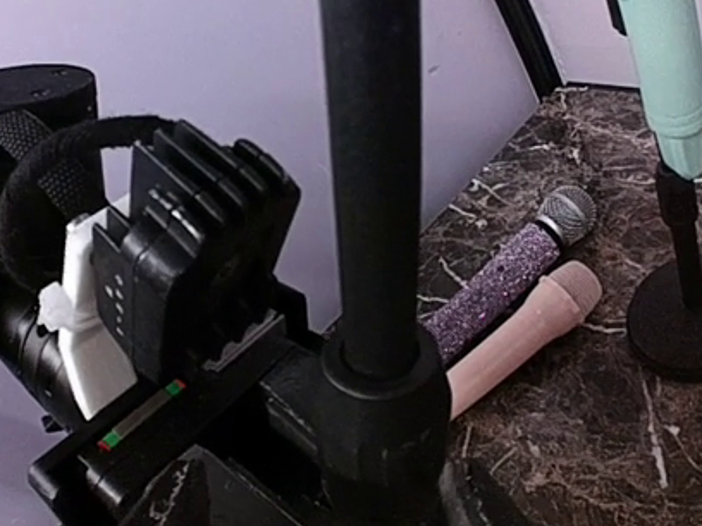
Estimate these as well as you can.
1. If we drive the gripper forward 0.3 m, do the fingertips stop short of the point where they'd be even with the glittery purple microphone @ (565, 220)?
Yes.
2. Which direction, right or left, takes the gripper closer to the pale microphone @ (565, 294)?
right
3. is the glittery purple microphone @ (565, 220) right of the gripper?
Yes.
